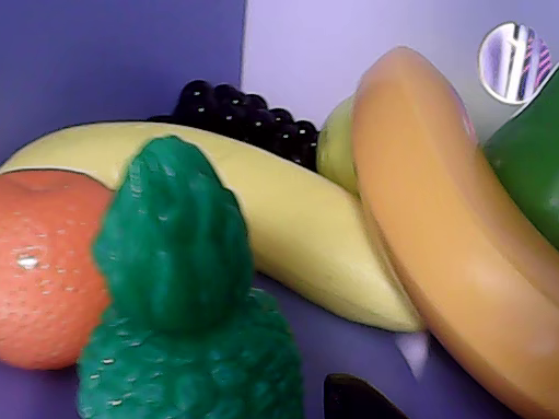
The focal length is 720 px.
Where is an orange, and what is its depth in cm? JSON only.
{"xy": [13, 268], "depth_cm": 14.9}
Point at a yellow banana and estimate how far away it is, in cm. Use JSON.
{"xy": [314, 242], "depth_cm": 19.4}
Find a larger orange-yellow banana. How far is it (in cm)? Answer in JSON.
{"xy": [456, 284], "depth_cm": 15.5}
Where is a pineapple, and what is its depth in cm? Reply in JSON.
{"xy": [188, 383], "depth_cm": 10.7}
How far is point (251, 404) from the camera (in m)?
0.111
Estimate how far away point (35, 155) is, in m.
0.228
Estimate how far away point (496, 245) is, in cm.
15.4
